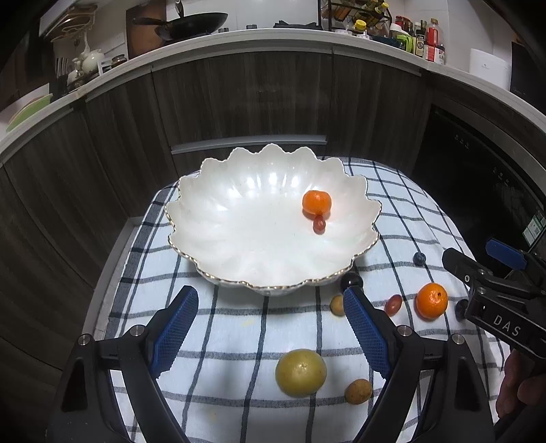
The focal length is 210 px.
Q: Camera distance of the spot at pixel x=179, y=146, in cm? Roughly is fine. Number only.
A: 70
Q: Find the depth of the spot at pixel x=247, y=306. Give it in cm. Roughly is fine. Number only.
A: 23
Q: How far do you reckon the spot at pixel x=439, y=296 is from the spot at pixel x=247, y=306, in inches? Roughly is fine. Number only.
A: 9
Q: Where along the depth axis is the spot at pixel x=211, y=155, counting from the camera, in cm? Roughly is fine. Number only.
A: 73
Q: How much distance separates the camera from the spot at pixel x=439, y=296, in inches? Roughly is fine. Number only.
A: 7
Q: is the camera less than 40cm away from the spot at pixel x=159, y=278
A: Yes.
